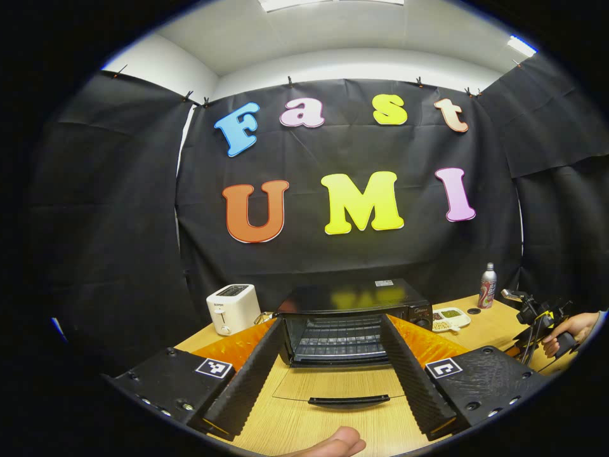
[INFO] line length pixel x=396, y=306 to pixel x=217, y=357 (metres): 0.348
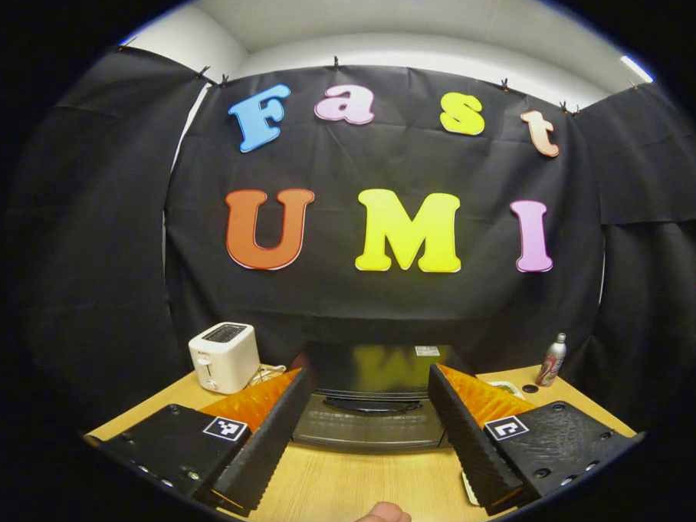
[INFO] line length pixel x=507, y=333 to pixel x=228, y=326 (metres): 0.881
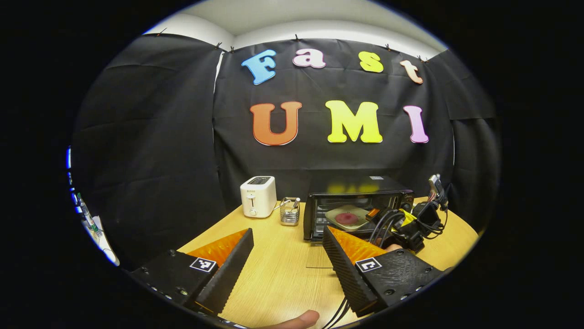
[INFO] line length pixel x=290, y=269 to pixel x=393, y=121 (metres): 0.980
